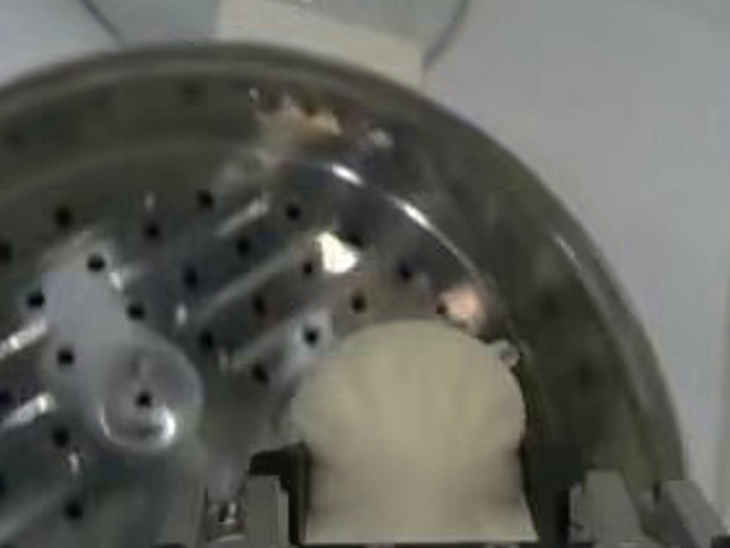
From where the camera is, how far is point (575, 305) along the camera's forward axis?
0.315 meters

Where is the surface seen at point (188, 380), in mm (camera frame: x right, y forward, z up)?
(-66, 321, -40)

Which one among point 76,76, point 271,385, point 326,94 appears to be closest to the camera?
point 76,76

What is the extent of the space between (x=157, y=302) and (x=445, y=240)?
0.115 m

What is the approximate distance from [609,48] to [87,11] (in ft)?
1.162

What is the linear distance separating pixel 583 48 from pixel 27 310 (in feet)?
1.434

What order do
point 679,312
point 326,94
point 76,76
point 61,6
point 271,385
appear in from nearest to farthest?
point 76,76 → point 326,94 → point 271,385 → point 61,6 → point 679,312

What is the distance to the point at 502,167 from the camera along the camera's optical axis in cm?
30.1

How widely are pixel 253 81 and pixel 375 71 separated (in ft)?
0.139

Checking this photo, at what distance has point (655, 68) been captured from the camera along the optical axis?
0.617m

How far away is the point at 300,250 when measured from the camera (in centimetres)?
34.8

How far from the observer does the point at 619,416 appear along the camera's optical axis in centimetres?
30.9

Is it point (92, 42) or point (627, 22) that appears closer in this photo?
point (92, 42)

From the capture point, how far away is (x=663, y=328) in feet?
1.840

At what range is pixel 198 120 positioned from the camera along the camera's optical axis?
12.81 inches

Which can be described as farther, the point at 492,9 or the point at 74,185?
the point at 492,9

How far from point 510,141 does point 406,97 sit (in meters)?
0.279

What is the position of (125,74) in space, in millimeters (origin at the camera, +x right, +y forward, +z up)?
(-75, 270, 63)

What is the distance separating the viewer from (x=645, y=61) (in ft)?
2.018

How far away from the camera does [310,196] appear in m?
0.353

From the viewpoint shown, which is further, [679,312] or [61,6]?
[679,312]

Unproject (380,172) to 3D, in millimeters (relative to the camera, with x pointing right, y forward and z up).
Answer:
(6, 340, 40)

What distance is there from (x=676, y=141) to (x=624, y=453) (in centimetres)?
36.2
